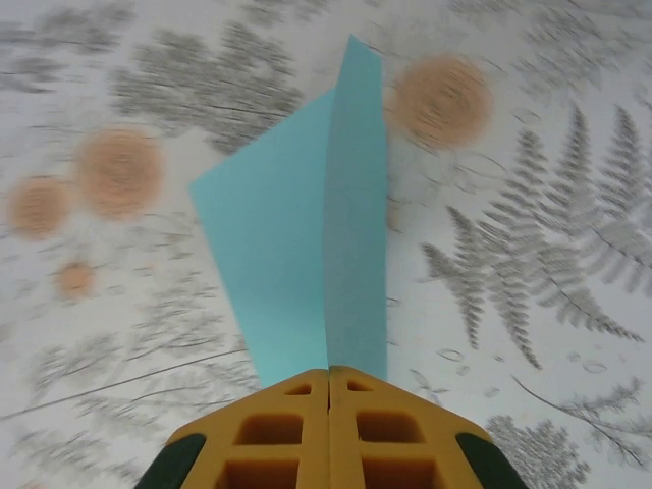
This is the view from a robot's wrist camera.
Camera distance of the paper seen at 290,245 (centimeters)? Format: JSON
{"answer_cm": 16.9}

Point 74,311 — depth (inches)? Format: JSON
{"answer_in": 7.3}

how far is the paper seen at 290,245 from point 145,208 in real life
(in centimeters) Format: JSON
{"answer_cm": 7.0}

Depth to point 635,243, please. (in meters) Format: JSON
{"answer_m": 0.167}

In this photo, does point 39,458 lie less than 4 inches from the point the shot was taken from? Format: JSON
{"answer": false}

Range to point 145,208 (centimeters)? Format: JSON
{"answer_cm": 18.1}

